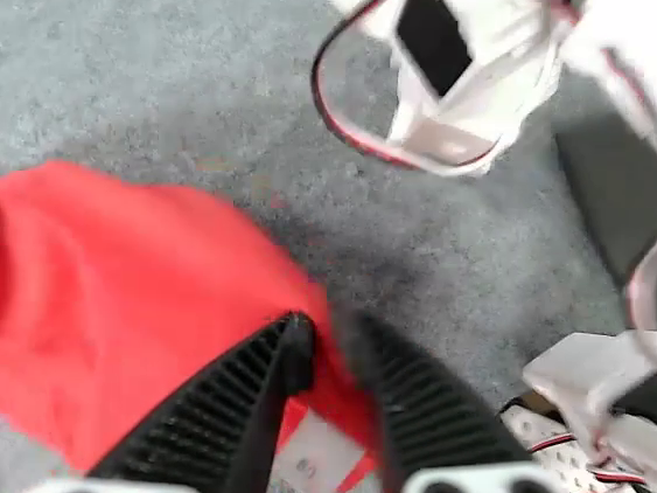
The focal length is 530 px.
Depth estimate for the point at [423, 284], please.
[1] 0.320 meters
[2] 0.175 meters
Answer:
1
How far is the point at [211, 187] from me, looking through this camera?
[1] 0.196 meters
[2] 0.536 meters
[3] 0.887 meters
[4] 0.324 meters
Answer:
4
Checking: how far is the point at [282, 32] from my camera right now?
[1] 0.175 meters
[2] 0.047 meters
[3] 0.338 meters
[4] 0.091 meters
Answer:
3
The point at [363, 47] is how far from the camera?
[1] 1.078 meters
[2] 0.602 meters
[3] 1.930 meters
[4] 0.336 meters
Answer:
4
does the point at [329, 255] exceed 0.8 meters in distance from the camera
[1] No
[2] Yes
Answer:
1
What is the distance between the point at [329, 255] and the point at [97, 12], measured point to point?
[1] 0.215 meters
[2] 0.453 meters
[3] 2.018 meters
[4] 0.956 meters
Answer:
1
Give the depth of the point at [97, 12] relative to the camera.
[1] 0.185 meters
[2] 0.338 meters
Answer:
2
